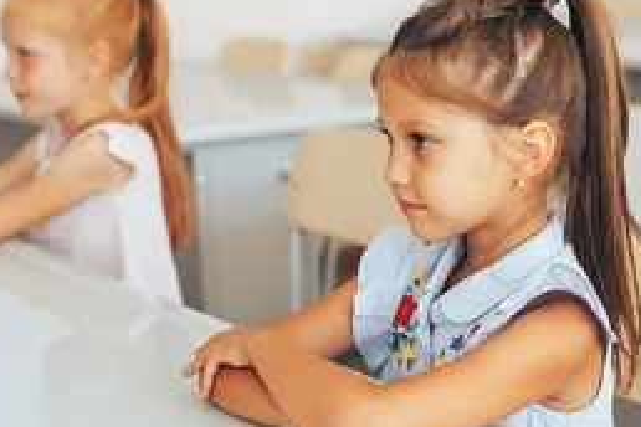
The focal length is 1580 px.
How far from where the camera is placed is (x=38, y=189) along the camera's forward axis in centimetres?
209

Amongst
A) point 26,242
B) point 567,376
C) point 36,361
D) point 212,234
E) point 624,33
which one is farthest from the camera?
point 624,33

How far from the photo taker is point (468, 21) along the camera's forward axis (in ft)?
4.37

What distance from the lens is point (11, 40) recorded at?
2.21m

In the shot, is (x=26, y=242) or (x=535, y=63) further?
(x=26, y=242)

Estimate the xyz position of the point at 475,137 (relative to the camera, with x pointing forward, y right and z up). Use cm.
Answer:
(132, 13, 6)

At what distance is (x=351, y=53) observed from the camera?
3983 millimetres

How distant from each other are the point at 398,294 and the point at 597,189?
0.22 metres

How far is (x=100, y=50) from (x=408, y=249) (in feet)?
2.86

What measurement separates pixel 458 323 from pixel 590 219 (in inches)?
5.8

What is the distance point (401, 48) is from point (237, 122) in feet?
5.72

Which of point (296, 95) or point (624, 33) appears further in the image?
point (624, 33)

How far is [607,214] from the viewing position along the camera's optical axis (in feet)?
4.49

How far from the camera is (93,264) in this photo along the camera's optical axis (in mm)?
2242

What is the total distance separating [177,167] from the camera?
2.28 metres

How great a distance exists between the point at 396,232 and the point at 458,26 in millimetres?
256

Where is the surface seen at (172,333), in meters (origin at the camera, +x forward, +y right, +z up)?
(1.54, -0.14, -0.12)

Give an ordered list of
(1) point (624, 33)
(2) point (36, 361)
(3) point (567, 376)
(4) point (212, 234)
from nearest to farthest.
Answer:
(3) point (567, 376) < (2) point (36, 361) < (4) point (212, 234) < (1) point (624, 33)

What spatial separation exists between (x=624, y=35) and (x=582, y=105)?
2865 millimetres

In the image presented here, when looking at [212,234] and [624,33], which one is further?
[624,33]

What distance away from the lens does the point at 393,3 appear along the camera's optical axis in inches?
202

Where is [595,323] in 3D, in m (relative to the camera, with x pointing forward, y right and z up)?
(1.28, 0.22, -0.09)

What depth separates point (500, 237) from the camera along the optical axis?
1391 millimetres
